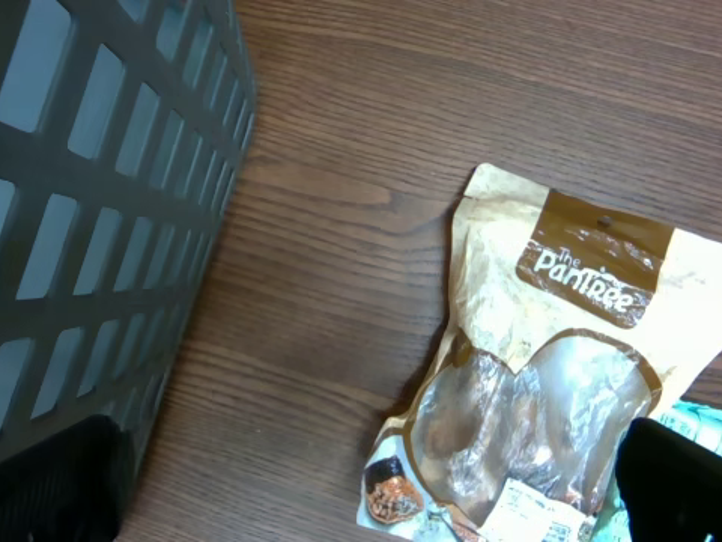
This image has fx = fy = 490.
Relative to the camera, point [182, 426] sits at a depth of 308 millimeters.
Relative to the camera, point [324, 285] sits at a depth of 307 millimeters.
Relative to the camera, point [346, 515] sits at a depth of 302 millimeters.
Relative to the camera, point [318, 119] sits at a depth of 310 millimeters.
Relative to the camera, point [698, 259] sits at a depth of 288 millimeters.
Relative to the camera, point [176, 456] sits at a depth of 308 millimeters.
